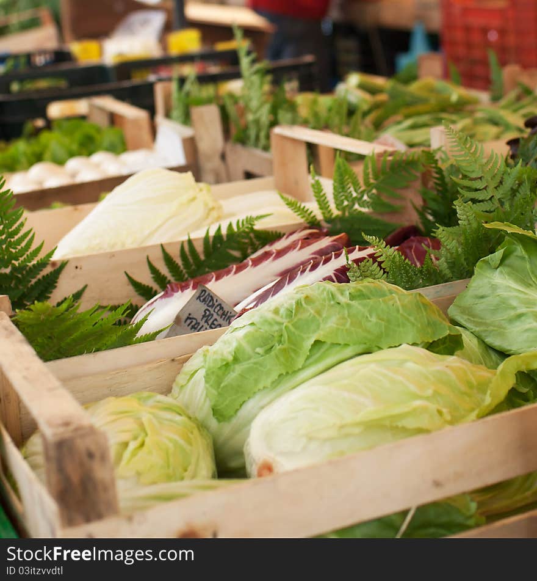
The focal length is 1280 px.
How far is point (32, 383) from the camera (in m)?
1.21
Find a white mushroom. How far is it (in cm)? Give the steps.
Position in the image: (44, 171)
Endpoints: (28, 173), (63, 168)
Size in pixels = √((63 - 28)² + (173 - 168)²) = 35 px
Real size ≈ 6.4 cm
Distance from the camera = focal length · real size / size in pixels = 1280 · 6.4 / 35 = 234.1 cm
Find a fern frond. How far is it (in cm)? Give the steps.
Position in the image: (210, 257)
Endpoints: (133, 288), (280, 233)
Size in pixels = √((280 - 133)² + (288 - 233)²) = 157 px
Real size ≈ 20.5 cm
Distance from the camera = focal length · real size / size in pixels = 1280 · 20.5 / 157 = 167.1 cm
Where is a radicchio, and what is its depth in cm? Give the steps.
Position in the image: (240, 276)
Endpoints: (132, 322), (345, 234)
Size in pixels = √((345 - 132)² + (322 - 234)²) = 230 px
Real size ≈ 28.2 cm
Distance from the camera = focal length · real size / size in pixels = 1280 · 28.2 / 230 = 156.9 cm
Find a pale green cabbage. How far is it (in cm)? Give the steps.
Position in the image: (298, 351)
Endpoints: (181, 402), (420, 295)
Size in pixels = √((420 - 181)² + (402 - 295)²) = 262 px
Real size ≈ 27.0 cm
Distance from the camera = focal length · real size / size in pixels = 1280 · 27.0 / 262 = 131.9 cm
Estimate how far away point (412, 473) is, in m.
1.20
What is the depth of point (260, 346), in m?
1.32
